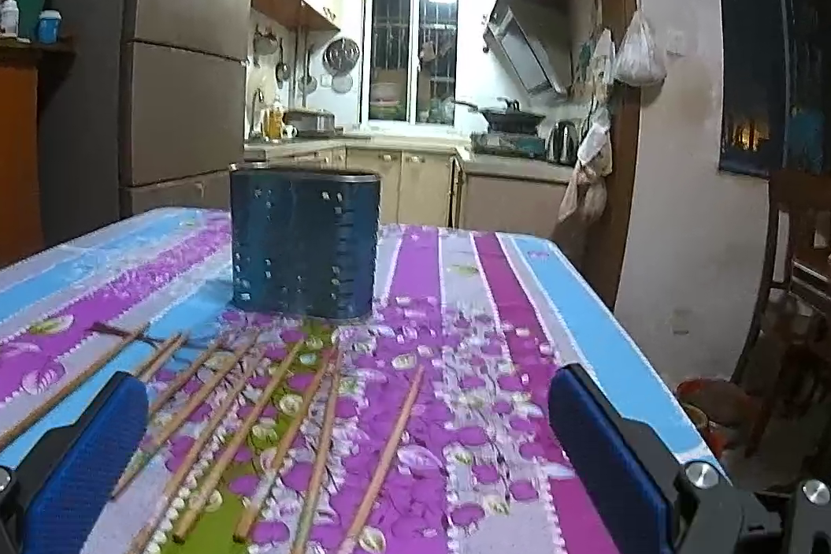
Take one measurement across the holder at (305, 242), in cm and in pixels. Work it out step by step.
Physical size ≈ 14.4 cm
Edge pixels: (230, 235), (377, 247)
Size in pixels = √((377 - 230)² + (247 - 235)²) = 147 px
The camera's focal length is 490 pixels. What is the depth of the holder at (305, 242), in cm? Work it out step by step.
Distance from the camera = focal length · physical size / size in pixels = 490 · 14.4 / 147 = 48.0 cm
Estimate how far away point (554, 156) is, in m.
1.984
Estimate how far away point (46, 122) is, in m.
1.101
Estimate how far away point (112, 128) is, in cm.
103.8
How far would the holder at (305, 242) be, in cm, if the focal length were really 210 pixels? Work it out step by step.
Distance from the camera = focal length · physical size / size in pixels = 210 · 14.4 / 147 = 20.6 cm
